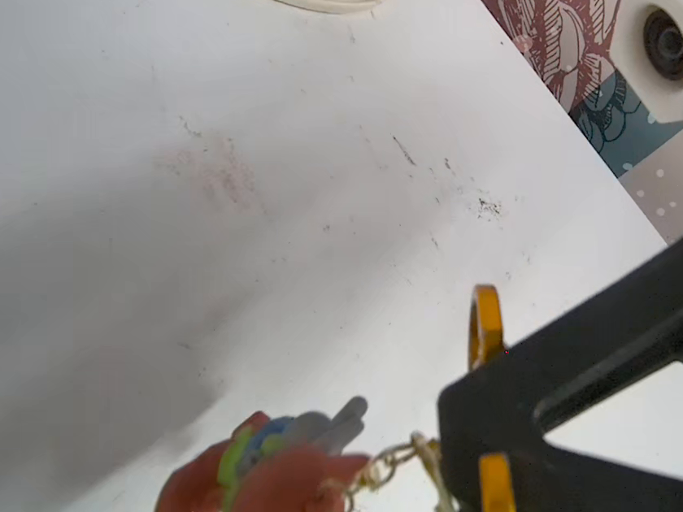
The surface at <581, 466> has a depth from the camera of 7.1 cm.
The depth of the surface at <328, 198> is 30.1 cm.
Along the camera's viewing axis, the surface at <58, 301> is 22.6 cm out.
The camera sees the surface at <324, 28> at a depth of 36.0 cm.
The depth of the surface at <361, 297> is 28.2 cm.
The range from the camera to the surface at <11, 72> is 25.6 cm.
